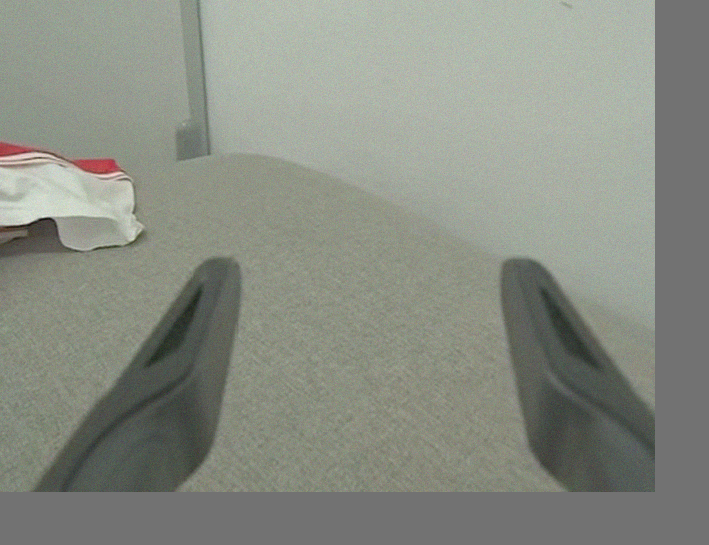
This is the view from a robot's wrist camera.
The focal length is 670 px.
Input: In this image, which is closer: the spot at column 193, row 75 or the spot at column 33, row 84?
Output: spot at column 33, row 84
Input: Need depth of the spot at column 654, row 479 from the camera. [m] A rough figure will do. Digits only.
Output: 0.07
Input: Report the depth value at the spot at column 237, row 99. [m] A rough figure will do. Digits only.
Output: 1.02
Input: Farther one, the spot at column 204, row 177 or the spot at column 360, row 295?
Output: spot at column 204, row 177
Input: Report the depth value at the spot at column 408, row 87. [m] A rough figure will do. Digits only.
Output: 0.75
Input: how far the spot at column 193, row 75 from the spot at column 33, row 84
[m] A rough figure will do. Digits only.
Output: 0.24
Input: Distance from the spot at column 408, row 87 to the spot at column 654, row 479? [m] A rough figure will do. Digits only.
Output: 0.71
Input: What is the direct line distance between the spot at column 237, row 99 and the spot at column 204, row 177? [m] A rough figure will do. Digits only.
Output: 0.43
